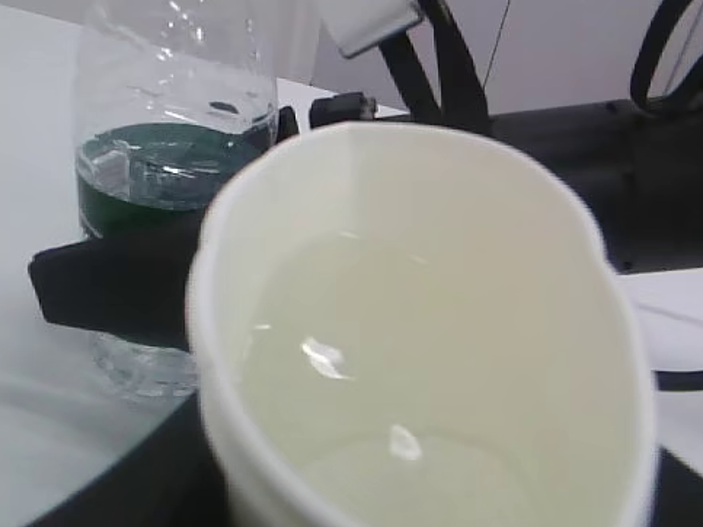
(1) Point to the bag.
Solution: Can't see any bag
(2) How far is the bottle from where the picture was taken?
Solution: About 7.3 inches
